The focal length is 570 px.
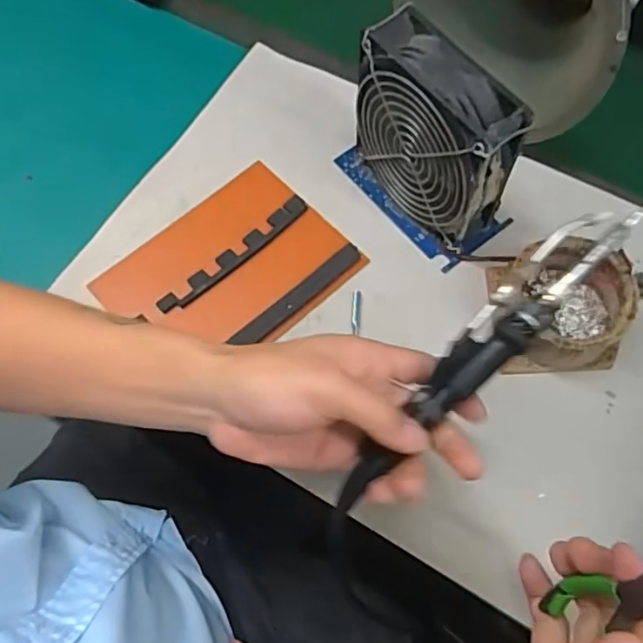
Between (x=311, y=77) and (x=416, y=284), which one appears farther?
(x=311, y=77)

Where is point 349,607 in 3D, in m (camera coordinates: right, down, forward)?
(0.028, 0.283, 0.543)

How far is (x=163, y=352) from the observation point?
304mm

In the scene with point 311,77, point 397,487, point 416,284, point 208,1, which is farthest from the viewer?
point 208,1

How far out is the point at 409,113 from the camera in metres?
0.382

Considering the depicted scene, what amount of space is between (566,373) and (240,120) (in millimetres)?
334

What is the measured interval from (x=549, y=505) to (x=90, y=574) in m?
0.294

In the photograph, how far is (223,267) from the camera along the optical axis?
0.440 meters

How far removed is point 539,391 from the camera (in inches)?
15.59

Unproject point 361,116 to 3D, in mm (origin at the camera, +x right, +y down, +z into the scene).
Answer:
(30, -151, 433)

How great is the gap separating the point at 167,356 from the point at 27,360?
0.092 m

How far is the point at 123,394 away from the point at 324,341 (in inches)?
4.58

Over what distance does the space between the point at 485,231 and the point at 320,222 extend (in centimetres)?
12.9

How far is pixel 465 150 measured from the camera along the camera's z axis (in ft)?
1.152

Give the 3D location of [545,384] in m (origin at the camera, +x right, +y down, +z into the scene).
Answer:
(0.160, 0.045, 0.398)

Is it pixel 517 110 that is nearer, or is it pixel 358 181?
pixel 517 110

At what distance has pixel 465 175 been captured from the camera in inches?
14.55

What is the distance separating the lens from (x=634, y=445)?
37.5cm

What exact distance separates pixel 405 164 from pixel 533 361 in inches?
6.66

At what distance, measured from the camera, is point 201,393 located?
0.291 m

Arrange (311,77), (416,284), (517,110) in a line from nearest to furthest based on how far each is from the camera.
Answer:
1. (517,110)
2. (416,284)
3. (311,77)

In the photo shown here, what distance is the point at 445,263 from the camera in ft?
1.446
